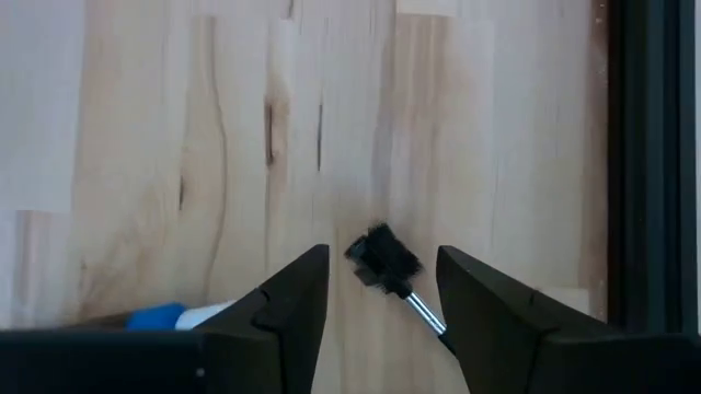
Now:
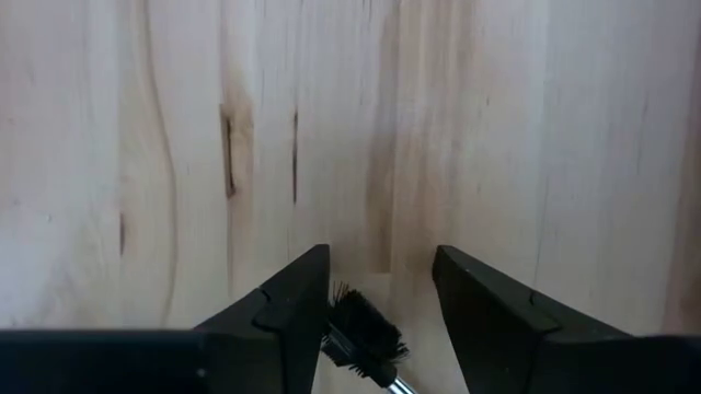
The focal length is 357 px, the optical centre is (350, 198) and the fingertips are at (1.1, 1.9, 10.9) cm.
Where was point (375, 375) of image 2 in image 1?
[397, 290]
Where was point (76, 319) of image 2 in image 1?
[137, 262]
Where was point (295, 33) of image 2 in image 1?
[321, 51]
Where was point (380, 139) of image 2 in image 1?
[382, 125]
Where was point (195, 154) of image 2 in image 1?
[243, 133]
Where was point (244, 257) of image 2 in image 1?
[279, 211]
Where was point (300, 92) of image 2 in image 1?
[324, 91]
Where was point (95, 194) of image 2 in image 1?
[161, 161]
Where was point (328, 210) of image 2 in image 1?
[343, 176]
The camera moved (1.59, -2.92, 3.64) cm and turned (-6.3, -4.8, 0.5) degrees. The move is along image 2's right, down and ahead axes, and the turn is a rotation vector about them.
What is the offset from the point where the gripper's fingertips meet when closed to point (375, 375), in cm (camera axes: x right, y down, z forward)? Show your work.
Match in image 1: (397, 290)
Lens distortion: small
With the camera's turn undone = (397, 290) rotated by (6.3, 4.8, -0.5) degrees = (427, 250)
Parallax in y = 250 - 375 = -125 px
Pixels from centre = 250 - 198 = 52 px
Depth = (focal length × move down - pixels from centre × move ahead) / parallax = (357 × (-2.92) - 52 × 3.64) / (-125) = (-1042.44 - 189.28) / (-125) = -1231.72 / (-125) = 9.9 cm
Right of the camera = (x - centre x) × depth / focal length = (375 - 350) × 9.9 / 357 = 0.7 cm
Down from the camera = (y - centre y) × depth / focal length = (375 - 198) × 9.9 / 357 = 4.9 cm
Offset = (right, down, depth) - fingertips = (0.7, 4.9, 9.9) - (1.1, 1.9, 10.9) = (-0.4, 3.0, -1.0) cm
Between the fingers? no
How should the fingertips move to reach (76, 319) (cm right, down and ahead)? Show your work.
Match in image 1: (137, 262)
Lens distortion: small
With the camera's turn undone = (137, 262) rotated by (6.3, 4.8, -0.5) degrees = (179, 222)
Parallax in x = 179 - 76 = 103 px
Pixels from centre = 179 - 350 = -171 px
Depth = (focal length × move right - pixels from centre × move ahead) / parallax = (357 × 1.59 - (-171) × 3.64) / 103 = (567.63 - (-622.44)) / 103 = 1190.07 / 103 = 11.6 cm
Right of the camera = (x - centre x) × depth / focal length = (76 - 350) × 11.6 / 357 = -8.9 cm
Down from the camera = (y - centre y) × depth / focal length = (319 - 198) × 11.6 / 357 = 3.9 cm
Offset = (right, down, depth) - fingertips = (-8.9, 3.9, 11.6) - (1.1, 1.9, 10.9) = (-10.0, 2.0, 0.7) cm
Between the fingers? no
